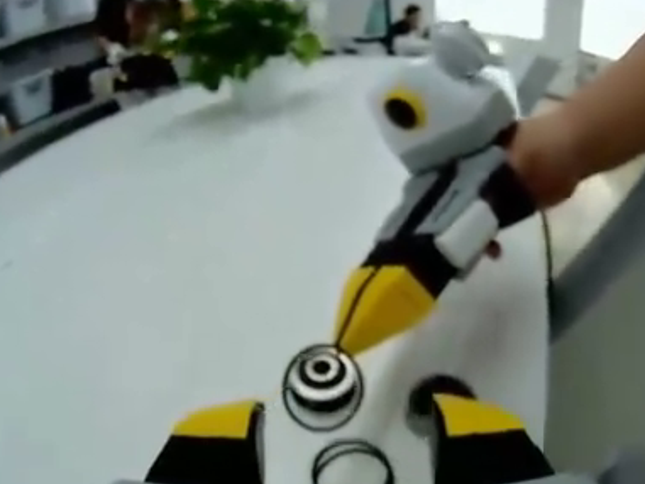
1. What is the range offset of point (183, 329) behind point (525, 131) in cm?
7.6 centimeters
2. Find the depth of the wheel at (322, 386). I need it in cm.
20.2 centimeters
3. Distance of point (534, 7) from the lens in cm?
323.6 centimeters
